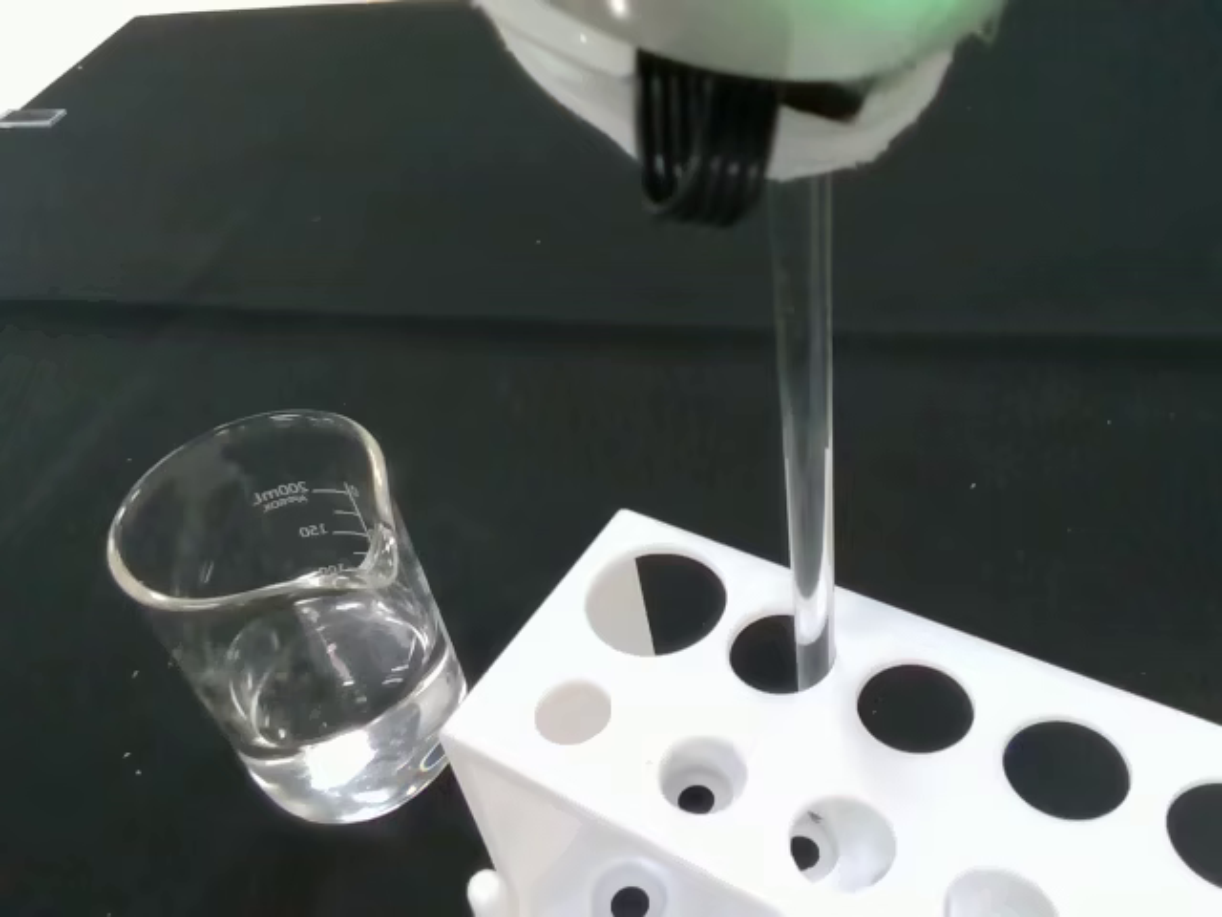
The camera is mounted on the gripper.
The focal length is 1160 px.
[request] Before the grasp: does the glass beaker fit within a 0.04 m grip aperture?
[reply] nope
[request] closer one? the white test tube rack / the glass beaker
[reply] the white test tube rack
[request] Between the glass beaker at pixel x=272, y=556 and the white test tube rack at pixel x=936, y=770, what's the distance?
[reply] 0.200 m
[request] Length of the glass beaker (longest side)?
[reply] 0.115 m
